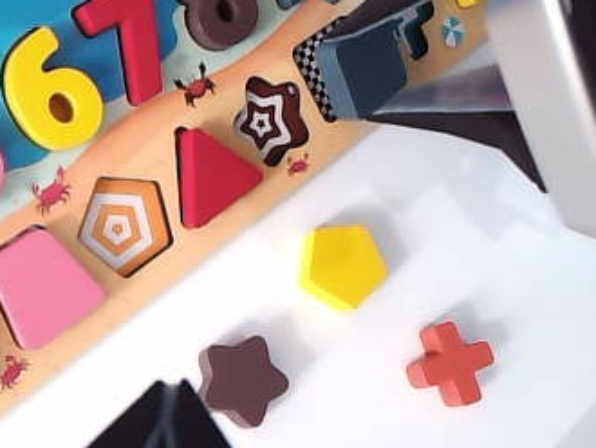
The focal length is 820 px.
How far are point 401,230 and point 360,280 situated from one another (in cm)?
3.3

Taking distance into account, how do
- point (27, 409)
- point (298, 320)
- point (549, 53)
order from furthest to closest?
point (298, 320)
point (27, 409)
point (549, 53)

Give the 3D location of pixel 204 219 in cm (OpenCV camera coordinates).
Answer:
(-2.9, -0.1, 25.3)

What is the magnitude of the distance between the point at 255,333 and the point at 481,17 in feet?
0.517

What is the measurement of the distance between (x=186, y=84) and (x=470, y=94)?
88 millimetres

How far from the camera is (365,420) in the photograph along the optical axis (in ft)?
0.930

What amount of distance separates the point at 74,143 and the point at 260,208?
0.068 metres

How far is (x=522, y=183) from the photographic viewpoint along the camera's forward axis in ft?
1.090

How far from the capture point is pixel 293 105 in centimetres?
27.8

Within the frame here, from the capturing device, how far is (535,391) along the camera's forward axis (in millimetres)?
326

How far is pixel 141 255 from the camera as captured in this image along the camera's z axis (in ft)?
0.803

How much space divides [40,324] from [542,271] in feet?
0.660

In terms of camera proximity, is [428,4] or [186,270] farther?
[428,4]

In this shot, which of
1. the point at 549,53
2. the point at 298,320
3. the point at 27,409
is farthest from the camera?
the point at 298,320

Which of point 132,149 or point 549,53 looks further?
point 132,149

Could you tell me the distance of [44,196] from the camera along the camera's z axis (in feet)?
0.746

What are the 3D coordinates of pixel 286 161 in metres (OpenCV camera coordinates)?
(-0.004, -0.021, 0.276)

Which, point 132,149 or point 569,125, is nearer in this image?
point 569,125

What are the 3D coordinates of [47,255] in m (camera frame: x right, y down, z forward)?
(-0.069, 0.009, 0.222)

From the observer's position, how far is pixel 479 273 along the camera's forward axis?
31.7 centimetres

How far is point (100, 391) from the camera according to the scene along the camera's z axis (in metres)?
0.235

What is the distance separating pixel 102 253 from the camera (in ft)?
0.777

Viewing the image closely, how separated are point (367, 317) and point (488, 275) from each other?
5.8 centimetres
